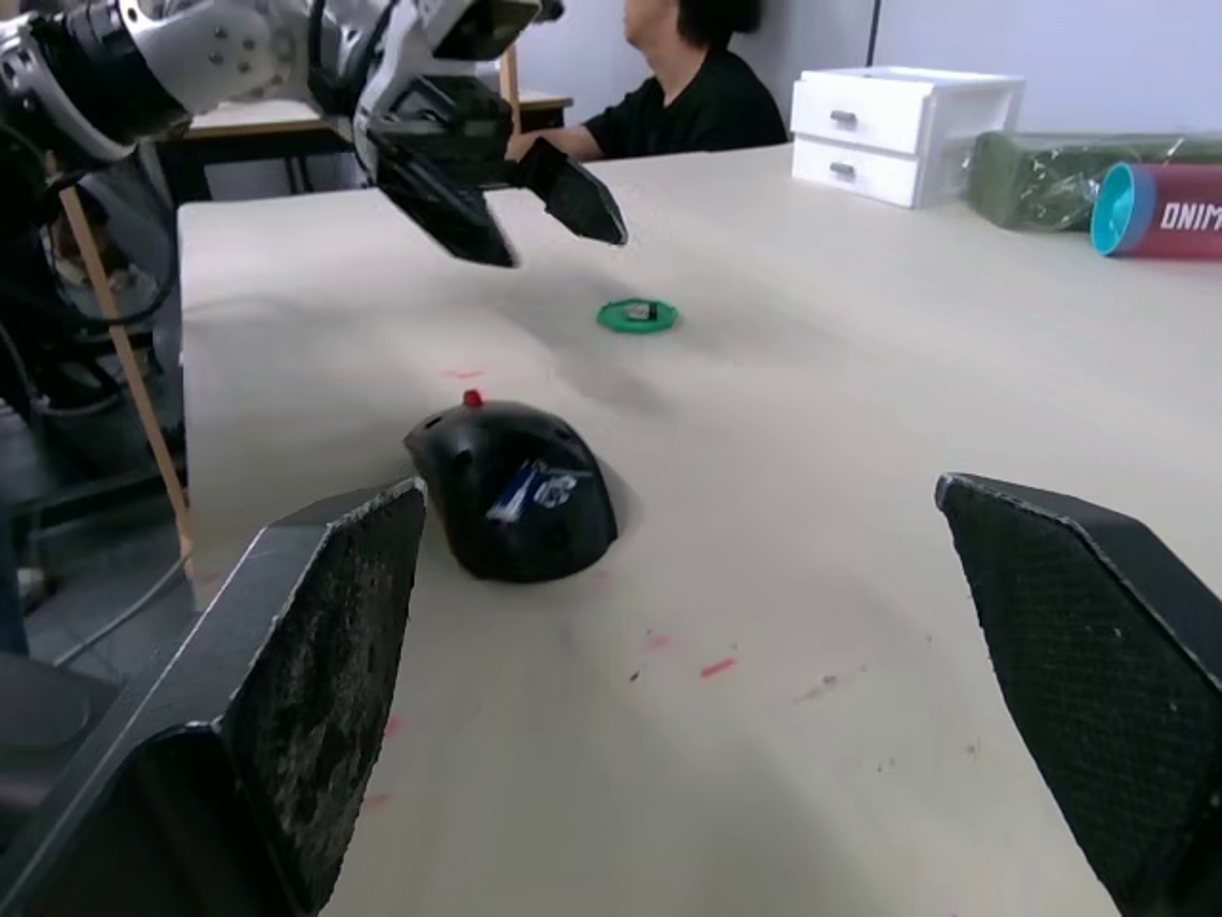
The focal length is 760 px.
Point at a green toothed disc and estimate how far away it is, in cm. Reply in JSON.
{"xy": [638, 314], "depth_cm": 44.9}
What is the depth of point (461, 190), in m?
0.34
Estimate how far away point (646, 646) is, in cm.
22.3
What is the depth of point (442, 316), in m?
0.46
